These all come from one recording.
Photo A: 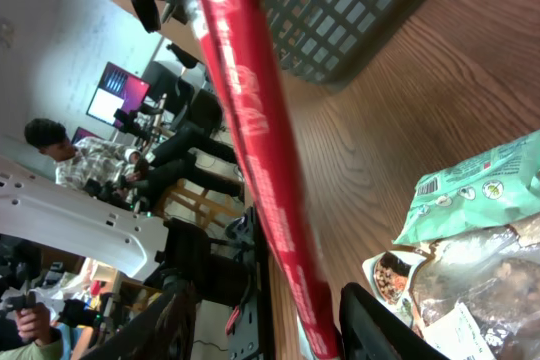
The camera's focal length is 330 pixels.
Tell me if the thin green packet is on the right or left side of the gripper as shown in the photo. Right.
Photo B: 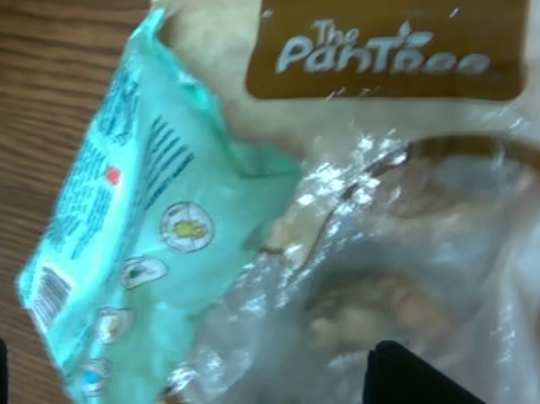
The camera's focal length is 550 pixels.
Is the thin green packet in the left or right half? Left.
